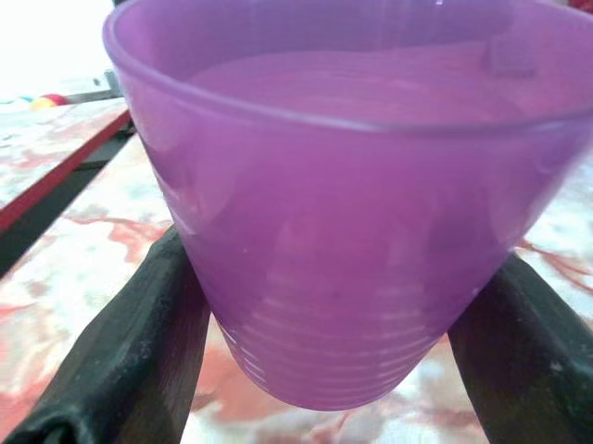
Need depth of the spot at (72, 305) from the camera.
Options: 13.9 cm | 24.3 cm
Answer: 24.3 cm
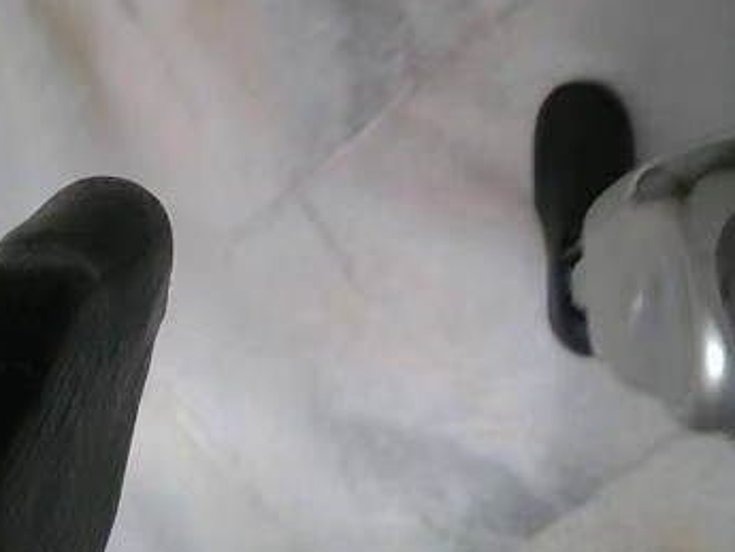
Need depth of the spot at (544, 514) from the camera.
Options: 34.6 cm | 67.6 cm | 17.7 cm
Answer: 67.6 cm
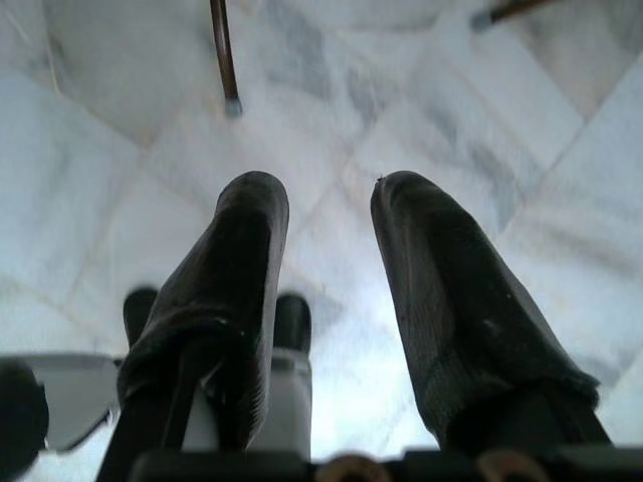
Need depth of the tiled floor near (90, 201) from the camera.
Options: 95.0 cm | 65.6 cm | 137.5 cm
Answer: 65.6 cm
